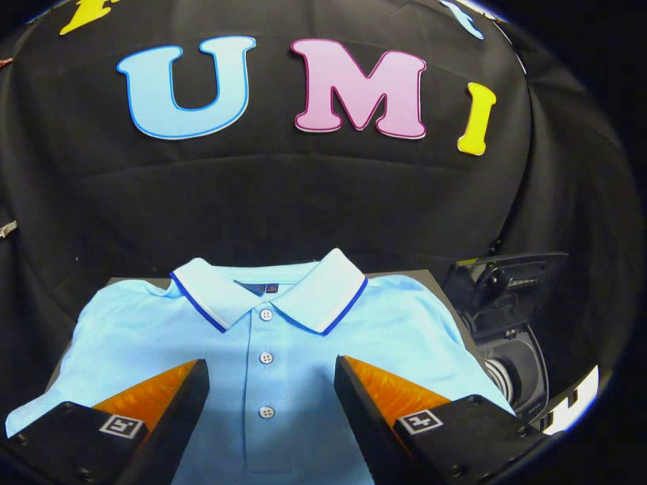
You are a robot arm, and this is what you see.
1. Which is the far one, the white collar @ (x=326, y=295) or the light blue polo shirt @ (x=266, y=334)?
the white collar
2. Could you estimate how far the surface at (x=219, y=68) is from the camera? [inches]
16.3 inches
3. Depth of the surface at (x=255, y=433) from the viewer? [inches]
4.4 inches
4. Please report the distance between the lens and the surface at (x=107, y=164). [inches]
17.3 inches
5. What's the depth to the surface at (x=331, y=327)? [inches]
7.6 inches
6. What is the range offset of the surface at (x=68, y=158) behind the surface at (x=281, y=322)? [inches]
7.1 inches
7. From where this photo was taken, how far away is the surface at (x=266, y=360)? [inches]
6.4 inches
